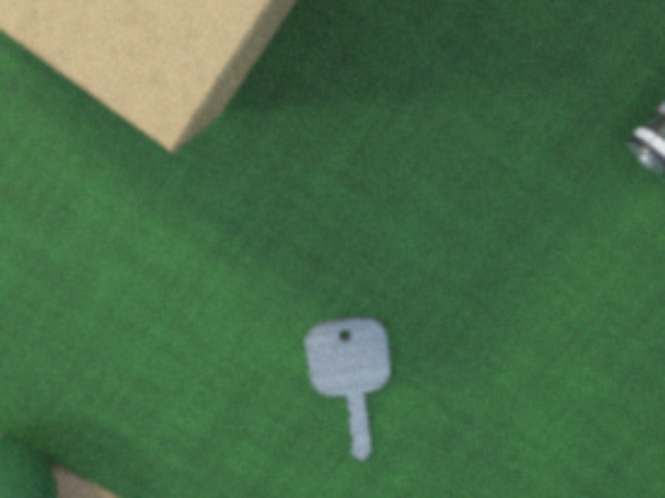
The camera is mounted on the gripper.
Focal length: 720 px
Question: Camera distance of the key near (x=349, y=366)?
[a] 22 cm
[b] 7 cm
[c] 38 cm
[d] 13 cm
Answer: a

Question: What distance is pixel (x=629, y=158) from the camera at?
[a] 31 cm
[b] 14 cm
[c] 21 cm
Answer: c

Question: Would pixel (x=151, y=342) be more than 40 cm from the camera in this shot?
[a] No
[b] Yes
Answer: a

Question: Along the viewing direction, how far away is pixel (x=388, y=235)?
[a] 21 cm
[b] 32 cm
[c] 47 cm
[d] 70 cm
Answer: a

